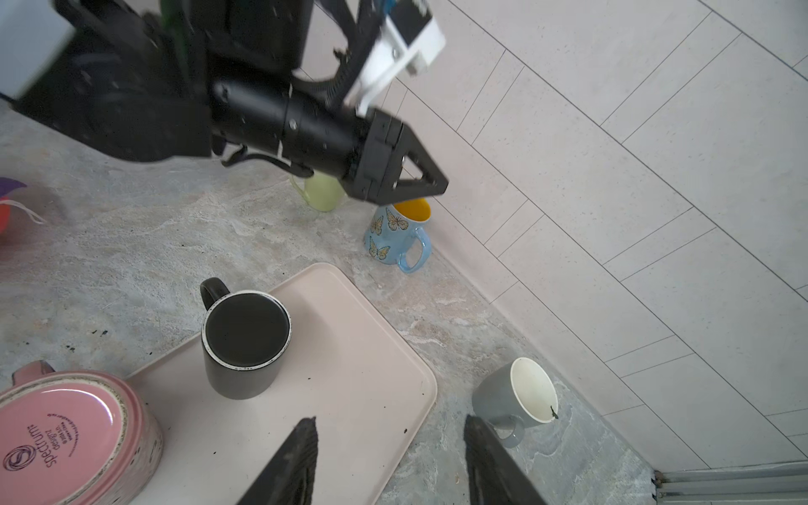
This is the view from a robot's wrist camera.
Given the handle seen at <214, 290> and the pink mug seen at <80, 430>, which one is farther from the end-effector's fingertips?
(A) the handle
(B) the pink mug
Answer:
A
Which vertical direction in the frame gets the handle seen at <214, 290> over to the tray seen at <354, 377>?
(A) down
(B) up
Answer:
A
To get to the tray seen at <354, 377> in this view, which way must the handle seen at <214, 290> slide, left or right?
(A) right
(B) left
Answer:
A
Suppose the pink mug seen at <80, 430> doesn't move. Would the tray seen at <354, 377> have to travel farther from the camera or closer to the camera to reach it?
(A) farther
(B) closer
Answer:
B
